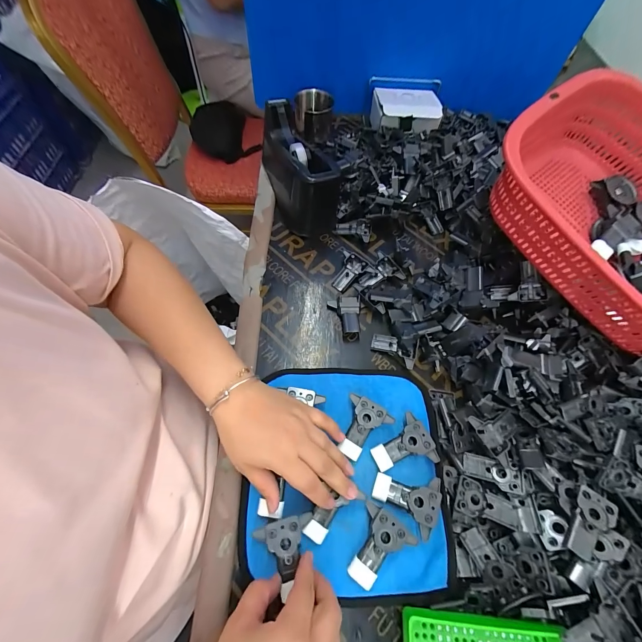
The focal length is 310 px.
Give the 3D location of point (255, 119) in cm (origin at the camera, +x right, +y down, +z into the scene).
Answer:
(-24.6, -76.5, 117.8)

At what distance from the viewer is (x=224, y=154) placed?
109.5 cm

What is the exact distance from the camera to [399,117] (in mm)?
578

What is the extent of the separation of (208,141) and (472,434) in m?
1.213

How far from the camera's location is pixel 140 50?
87.5cm

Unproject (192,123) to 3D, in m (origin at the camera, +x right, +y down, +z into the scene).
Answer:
(-0.454, -0.696, 1.096)

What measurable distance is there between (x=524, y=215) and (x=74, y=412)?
1.493ft

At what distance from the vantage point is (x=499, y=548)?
31.0 cm

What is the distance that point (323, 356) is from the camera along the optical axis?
40.8 cm

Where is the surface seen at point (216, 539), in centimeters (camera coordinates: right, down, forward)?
(-10.1, 21.2, 30.3)

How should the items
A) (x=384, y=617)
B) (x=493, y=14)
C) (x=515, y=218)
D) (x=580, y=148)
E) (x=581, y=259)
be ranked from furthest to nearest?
1. (x=493, y=14)
2. (x=580, y=148)
3. (x=515, y=218)
4. (x=581, y=259)
5. (x=384, y=617)

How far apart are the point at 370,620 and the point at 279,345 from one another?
29.3 centimetres

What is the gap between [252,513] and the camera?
0.309 metres

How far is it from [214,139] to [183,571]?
1.214 meters

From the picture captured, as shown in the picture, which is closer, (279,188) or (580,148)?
(580,148)

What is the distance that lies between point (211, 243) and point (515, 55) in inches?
27.99

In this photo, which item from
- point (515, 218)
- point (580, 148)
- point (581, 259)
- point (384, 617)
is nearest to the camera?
point (384, 617)

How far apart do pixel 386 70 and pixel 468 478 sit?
2.230 ft

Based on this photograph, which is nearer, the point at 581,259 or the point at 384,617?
the point at 384,617

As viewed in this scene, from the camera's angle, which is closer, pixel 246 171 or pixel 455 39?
pixel 455 39

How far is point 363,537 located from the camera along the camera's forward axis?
1.029ft

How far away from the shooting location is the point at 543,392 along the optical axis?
1.154 feet

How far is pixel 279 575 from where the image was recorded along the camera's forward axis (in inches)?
11.27
